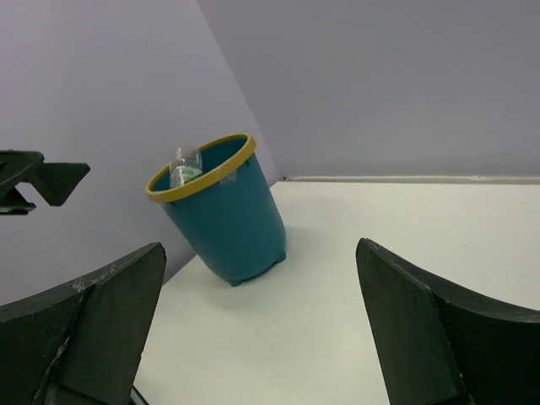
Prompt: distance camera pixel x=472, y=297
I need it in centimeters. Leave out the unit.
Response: 8.3

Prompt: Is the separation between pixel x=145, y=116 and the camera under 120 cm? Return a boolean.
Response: true

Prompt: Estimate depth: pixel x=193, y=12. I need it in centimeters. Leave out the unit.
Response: 90.9

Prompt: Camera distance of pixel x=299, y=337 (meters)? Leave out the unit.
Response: 0.550

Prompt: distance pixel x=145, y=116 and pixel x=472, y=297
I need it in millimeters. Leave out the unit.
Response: 888

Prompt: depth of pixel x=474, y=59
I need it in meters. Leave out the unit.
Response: 0.611

